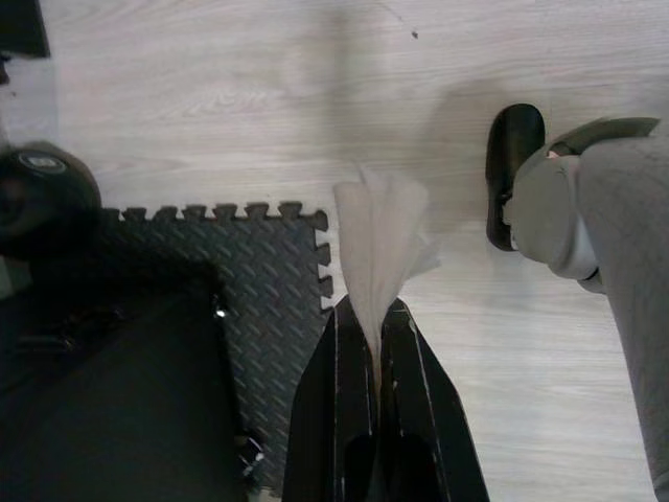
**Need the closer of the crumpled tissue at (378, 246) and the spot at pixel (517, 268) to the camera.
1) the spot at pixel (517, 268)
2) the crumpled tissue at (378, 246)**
2

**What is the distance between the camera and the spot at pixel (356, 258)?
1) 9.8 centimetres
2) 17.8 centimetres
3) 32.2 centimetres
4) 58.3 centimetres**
1

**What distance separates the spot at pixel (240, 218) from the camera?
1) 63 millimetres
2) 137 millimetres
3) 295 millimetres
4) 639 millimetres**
4

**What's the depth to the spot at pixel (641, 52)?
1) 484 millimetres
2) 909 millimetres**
1

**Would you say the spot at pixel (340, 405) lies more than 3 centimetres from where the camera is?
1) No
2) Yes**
2

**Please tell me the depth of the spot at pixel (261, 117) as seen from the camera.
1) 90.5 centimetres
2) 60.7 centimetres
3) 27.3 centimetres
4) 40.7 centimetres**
2

